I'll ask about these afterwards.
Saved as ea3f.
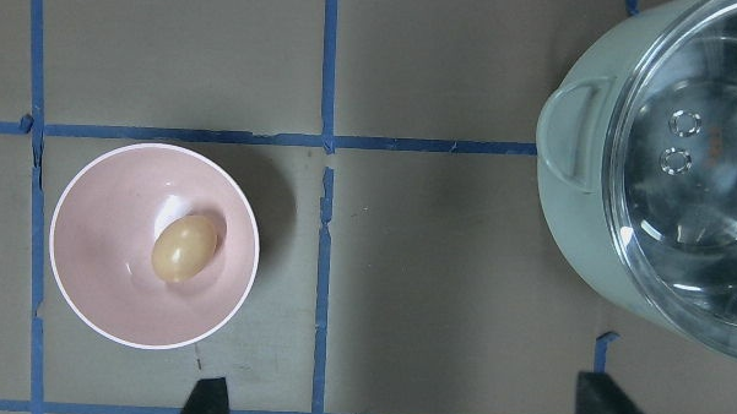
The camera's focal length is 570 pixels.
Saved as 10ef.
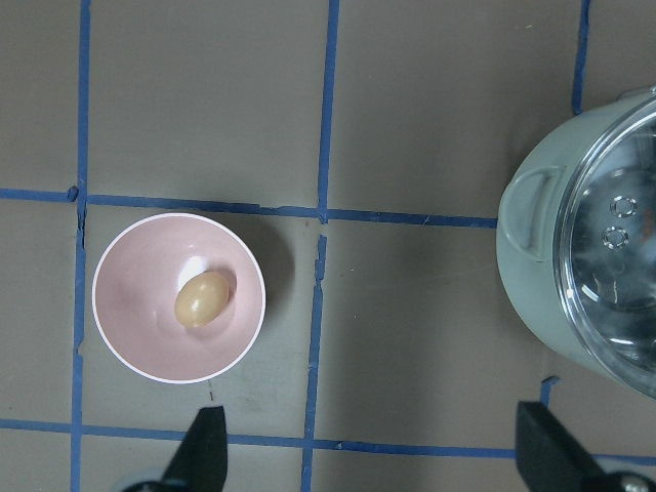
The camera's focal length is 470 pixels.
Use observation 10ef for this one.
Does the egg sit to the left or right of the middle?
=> left
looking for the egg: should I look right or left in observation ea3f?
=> left
